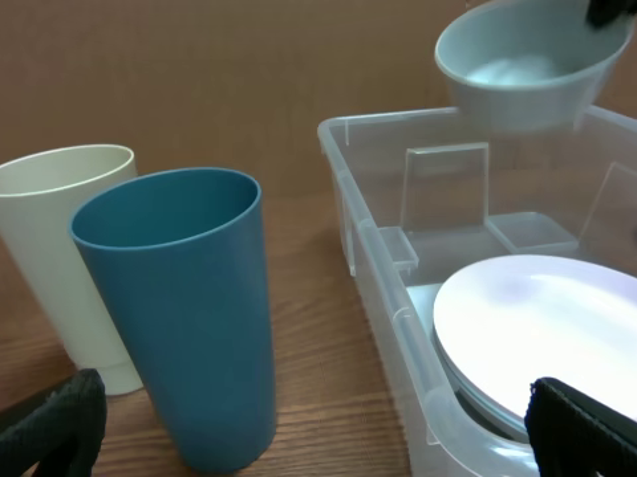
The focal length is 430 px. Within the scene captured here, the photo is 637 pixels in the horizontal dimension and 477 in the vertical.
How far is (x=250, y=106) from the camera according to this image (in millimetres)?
564

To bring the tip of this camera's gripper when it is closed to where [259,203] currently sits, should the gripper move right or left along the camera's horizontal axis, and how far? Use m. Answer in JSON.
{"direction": "left", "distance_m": 0.027}

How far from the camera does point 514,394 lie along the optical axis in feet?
0.862

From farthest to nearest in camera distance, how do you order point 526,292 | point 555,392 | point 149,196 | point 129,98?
point 129,98, point 526,292, point 149,196, point 555,392

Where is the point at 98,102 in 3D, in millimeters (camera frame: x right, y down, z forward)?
(-276, -171, 539)

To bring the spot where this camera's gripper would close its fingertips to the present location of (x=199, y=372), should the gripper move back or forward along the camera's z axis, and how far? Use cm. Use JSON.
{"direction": "forward", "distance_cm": 11.5}

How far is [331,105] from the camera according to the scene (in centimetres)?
57.5

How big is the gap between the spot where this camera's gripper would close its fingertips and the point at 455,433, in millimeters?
59

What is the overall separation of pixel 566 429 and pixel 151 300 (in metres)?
0.157

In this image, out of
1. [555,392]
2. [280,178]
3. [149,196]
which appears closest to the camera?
[555,392]

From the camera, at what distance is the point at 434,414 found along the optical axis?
13.6cm

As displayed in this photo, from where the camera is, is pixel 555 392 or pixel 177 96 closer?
pixel 555 392

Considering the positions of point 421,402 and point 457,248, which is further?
point 457,248

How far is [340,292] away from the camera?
1.360 feet

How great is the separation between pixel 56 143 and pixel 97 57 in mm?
128

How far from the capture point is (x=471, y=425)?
13.0 centimetres

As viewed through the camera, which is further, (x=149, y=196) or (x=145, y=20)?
(x=145, y=20)

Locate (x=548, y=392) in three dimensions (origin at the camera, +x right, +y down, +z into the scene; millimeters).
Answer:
(47, 32, 87)

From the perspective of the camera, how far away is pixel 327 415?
293 millimetres

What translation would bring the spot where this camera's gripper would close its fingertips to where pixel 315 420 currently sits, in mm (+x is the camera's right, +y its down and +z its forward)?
(-2, 89, 195)

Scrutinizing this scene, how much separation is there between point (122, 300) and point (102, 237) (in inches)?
1.96

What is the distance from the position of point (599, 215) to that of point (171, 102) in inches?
19.96

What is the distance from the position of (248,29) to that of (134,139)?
20.5 centimetres

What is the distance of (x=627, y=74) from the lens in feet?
1.982

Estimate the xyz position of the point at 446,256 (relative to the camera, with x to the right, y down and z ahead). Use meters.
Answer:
(0.134, 0.019, 0.449)

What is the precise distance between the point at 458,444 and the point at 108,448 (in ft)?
0.820

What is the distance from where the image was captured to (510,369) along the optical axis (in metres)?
0.283
